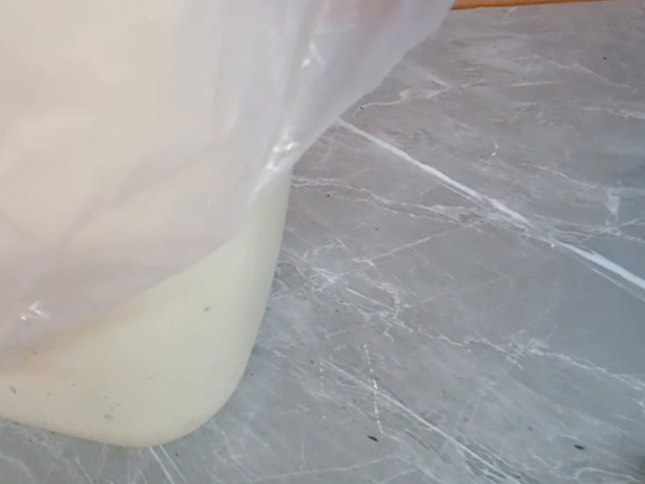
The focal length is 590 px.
- the surface at (479,294) z distance from camera: 30.6 centimeters
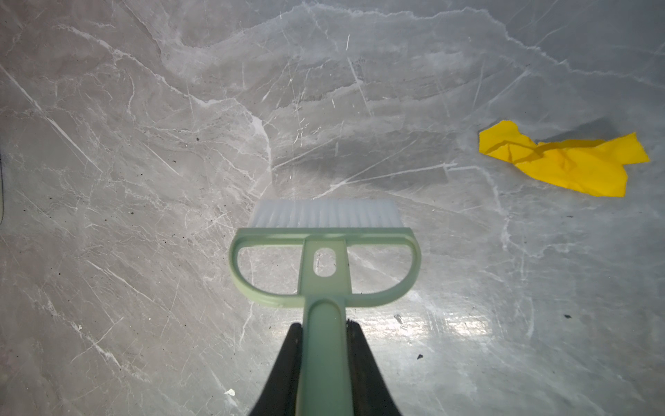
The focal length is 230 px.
- the yellow scrap at (561,162) z distance from camera: 14.9 centimeters
